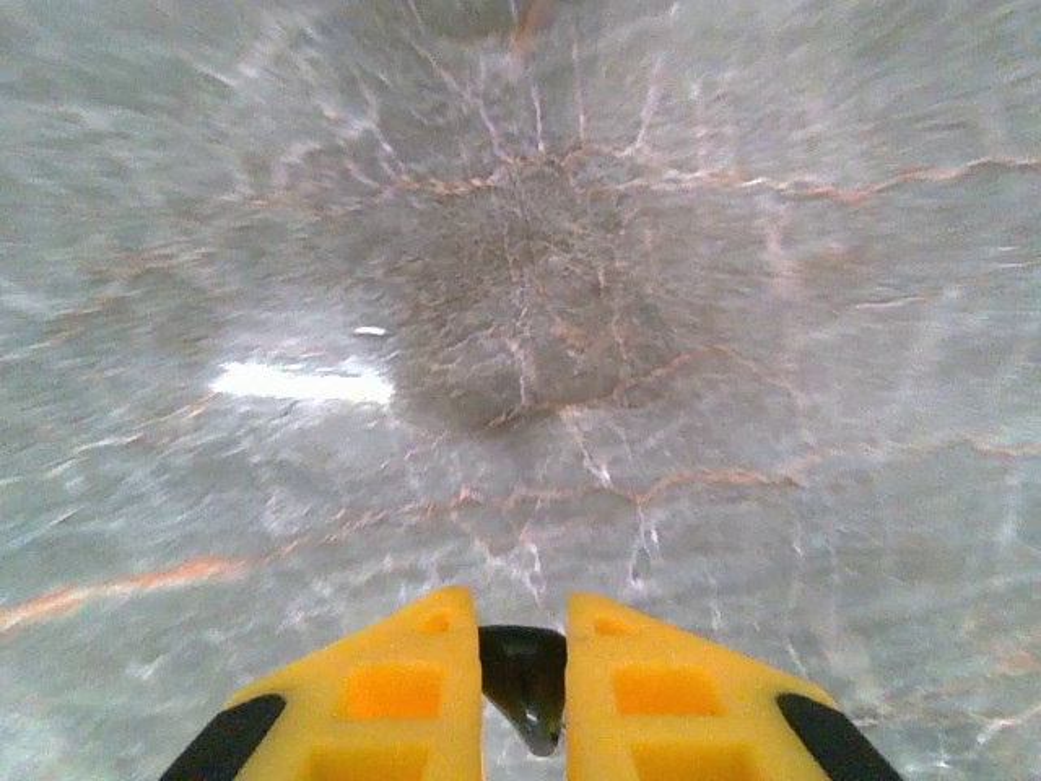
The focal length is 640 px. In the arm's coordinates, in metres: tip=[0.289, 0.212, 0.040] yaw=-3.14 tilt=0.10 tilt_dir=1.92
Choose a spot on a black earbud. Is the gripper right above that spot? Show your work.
Black earbud: pixel (522, 684)
Where the gripper would land: (529, 624)
Offset right in the picture ~ -0.001 m
Offset up in the picture ~ -0.003 m
Picture right, in the arm's axes = (cos(yaw), sin(yaw)) = (cos(-3.14), sin(-3.14)) = (-1.000, -0.002)
Picture up, in the arm's axes = (-sin(yaw), cos(yaw)) = (0.002, -1.000)
Move = offset right * picture right + offset up * picture up = -0.001 * (-1.000, -0.002) + (-0.003) * (0.002, -1.000) = (0.001, 0.003) m
New position = tip + move = (0.289, 0.212) + (0.001, 0.003) = (0.290, 0.215) m
Distance to move = sqrt(0.001**2 + 0.003**2) = 0.003 m
Lined up (within 0.02 m)? 0.003 < 0.02, so yes
